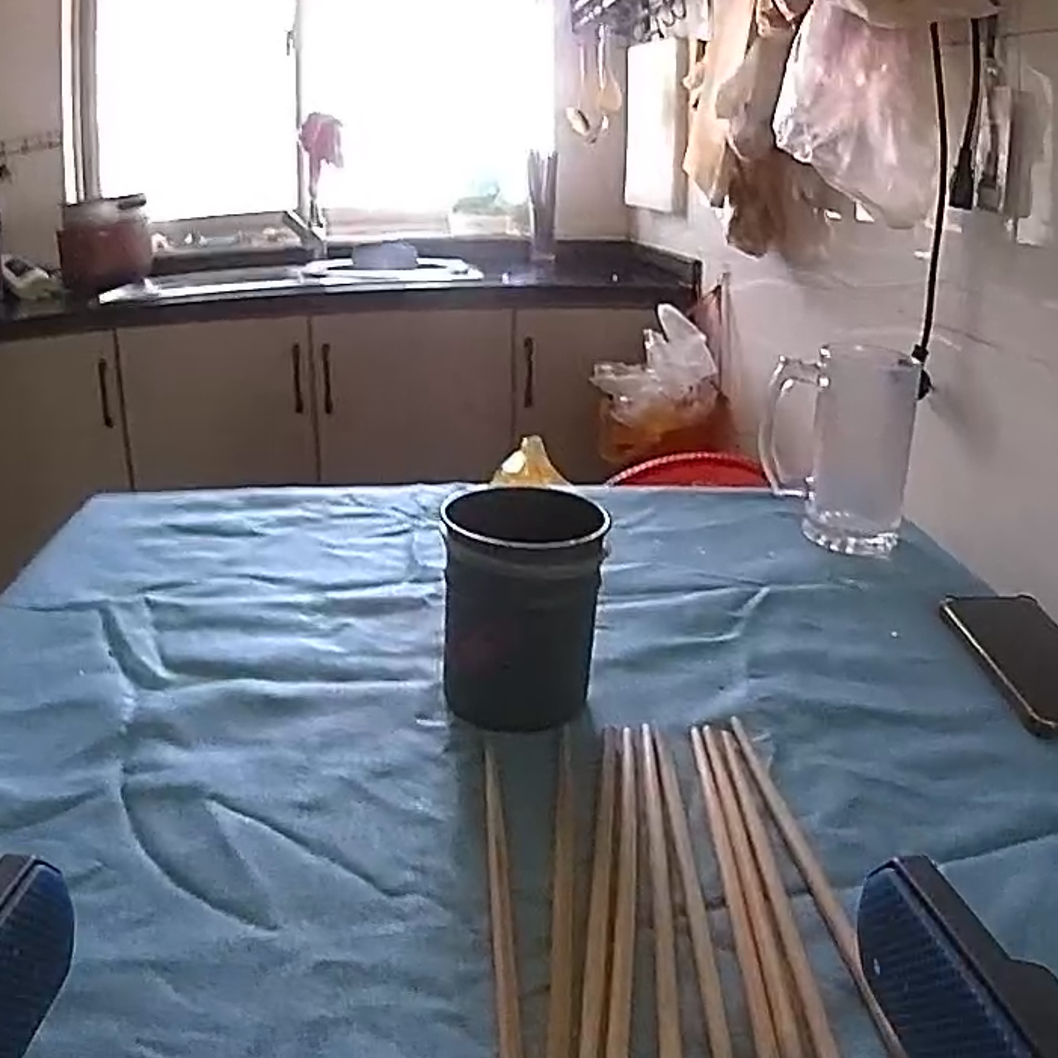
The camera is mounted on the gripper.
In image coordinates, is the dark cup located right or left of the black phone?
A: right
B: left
B: left
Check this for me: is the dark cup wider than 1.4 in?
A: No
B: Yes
B: Yes
